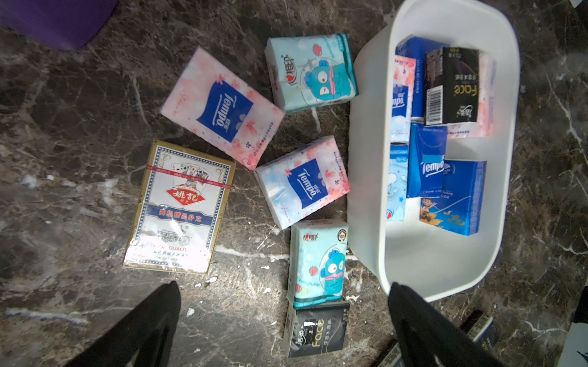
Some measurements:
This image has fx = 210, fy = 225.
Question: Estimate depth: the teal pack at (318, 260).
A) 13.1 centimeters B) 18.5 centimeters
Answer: B

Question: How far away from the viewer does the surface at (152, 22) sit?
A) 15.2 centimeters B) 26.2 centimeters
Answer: A

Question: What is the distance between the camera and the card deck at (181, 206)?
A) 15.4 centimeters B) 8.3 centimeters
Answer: A

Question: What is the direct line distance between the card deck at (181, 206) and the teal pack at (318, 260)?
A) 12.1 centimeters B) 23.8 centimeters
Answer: A

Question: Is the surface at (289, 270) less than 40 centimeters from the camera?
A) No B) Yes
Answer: B

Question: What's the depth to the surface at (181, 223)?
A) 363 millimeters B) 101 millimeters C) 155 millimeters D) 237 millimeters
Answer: C

